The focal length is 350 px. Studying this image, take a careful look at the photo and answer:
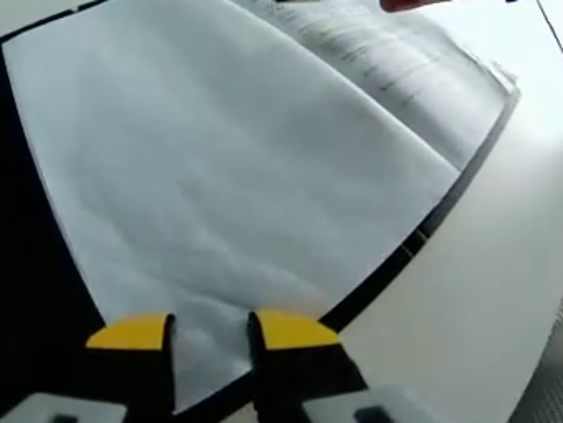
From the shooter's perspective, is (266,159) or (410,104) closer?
(266,159)

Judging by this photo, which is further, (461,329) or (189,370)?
(461,329)

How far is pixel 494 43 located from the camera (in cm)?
33.0

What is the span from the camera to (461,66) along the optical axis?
251 millimetres

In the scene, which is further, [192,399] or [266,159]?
[266,159]

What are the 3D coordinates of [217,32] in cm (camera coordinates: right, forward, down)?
(-4.2, 21.9, -12.6)

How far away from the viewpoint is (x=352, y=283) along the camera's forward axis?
0.145 meters

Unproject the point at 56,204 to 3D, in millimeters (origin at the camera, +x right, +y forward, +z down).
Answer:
(-102, 137, 0)

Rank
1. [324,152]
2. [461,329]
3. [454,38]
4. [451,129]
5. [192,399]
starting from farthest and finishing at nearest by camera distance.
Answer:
[454,38] > [451,129] > [324,152] > [461,329] > [192,399]

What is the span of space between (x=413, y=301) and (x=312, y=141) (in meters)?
0.095

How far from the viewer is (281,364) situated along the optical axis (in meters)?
0.088

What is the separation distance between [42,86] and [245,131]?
0.137 meters

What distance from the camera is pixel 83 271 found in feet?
0.408

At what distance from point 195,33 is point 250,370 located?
0.212 meters

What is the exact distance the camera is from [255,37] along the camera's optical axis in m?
0.219

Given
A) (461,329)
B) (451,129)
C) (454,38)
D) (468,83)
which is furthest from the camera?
(454,38)

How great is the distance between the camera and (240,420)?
0.110 meters

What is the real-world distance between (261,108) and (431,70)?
14.9 cm

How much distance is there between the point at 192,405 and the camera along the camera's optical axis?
0.109 metres

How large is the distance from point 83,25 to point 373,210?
248 mm

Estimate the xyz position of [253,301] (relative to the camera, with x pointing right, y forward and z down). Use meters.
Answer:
(-0.010, 0.133, 0.035)

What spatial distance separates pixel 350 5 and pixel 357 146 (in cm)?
18.1

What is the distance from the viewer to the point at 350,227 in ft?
0.518
